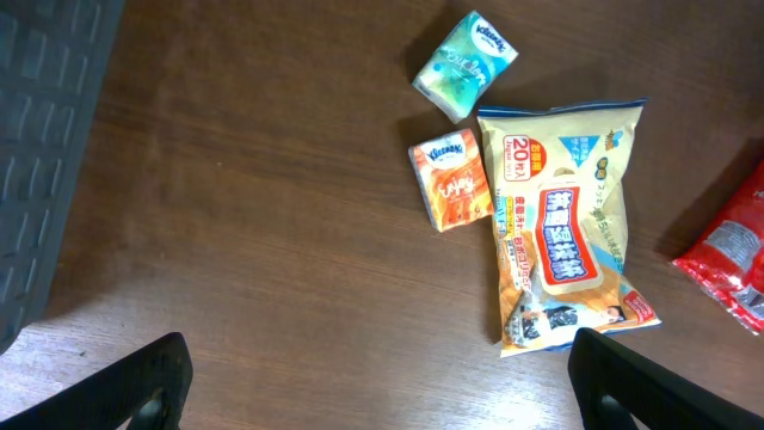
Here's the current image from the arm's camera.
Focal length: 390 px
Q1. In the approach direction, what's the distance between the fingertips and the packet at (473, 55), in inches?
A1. ~10.3 in

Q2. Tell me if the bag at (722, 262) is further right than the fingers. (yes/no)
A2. yes

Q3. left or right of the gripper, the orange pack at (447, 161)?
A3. right

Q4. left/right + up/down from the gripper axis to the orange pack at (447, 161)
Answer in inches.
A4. right: 2.0 in / down: 1.0 in

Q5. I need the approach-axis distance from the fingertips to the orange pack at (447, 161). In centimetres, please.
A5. ~22.7 cm

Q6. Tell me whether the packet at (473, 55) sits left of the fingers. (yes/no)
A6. no

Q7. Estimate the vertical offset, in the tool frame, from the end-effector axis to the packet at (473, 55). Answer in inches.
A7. up: 2.0 in

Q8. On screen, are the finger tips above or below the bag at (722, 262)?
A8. below

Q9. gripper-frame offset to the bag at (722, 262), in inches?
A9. right: 12.2 in / down: 4.7 in / forward: 8.9 in

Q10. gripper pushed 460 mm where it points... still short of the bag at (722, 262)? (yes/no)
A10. no

